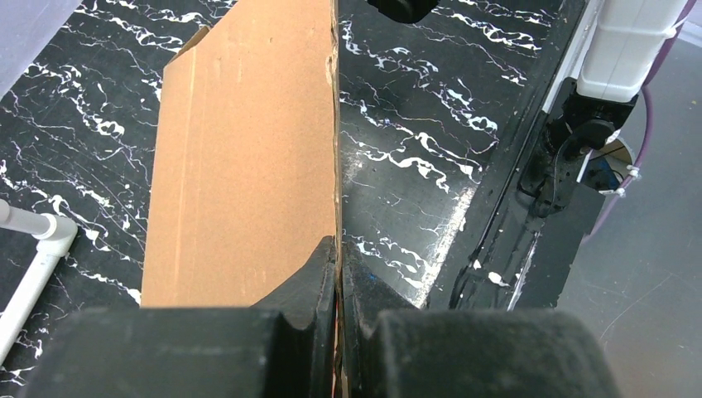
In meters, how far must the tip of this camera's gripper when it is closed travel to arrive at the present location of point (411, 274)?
0.354

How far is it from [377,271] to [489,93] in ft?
1.049

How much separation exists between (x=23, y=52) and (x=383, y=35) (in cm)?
56.0

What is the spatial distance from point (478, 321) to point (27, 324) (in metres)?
0.631

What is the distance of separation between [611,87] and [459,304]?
11.98 inches

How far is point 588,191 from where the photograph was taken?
504 millimetres

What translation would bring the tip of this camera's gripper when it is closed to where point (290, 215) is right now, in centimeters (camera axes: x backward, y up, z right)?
(-0.9, 1.2, -2.2)

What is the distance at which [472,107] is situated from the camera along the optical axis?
53.7cm

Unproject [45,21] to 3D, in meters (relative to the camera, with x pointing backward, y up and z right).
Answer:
(-0.557, 0.285, -0.470)

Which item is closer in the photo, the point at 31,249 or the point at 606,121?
the point at 606,121

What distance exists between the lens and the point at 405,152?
1.710 feet

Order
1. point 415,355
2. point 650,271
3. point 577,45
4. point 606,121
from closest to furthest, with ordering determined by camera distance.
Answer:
point 415,355 → point 606,121 → point 650,271 → point 577,45

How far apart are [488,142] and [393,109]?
14.8 cm

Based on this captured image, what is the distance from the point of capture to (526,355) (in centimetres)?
3.1

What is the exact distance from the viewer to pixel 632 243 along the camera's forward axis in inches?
19.22

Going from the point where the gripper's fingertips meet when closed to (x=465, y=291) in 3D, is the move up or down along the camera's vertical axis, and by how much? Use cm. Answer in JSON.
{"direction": "down", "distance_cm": 10.2}

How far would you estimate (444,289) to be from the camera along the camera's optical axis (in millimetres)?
481

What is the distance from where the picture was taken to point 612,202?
1.645 ft

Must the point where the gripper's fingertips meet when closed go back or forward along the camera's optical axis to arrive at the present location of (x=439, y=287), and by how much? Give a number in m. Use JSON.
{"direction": "forward", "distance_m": 0.331}

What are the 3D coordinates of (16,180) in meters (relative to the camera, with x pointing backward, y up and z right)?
(-0.514, 0.032, -0.477)

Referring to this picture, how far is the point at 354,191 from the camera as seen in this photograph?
1.668ft

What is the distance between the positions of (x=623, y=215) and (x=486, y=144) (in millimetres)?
213

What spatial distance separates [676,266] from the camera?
1.576 ft

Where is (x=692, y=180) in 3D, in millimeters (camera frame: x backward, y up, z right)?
(-508, 32, 500)

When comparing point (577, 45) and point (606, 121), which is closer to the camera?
point (606, 121)

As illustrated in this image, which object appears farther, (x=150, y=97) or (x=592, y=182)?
(x=150, y=97)

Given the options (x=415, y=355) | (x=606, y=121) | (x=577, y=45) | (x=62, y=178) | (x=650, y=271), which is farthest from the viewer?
(x=577, y=45)
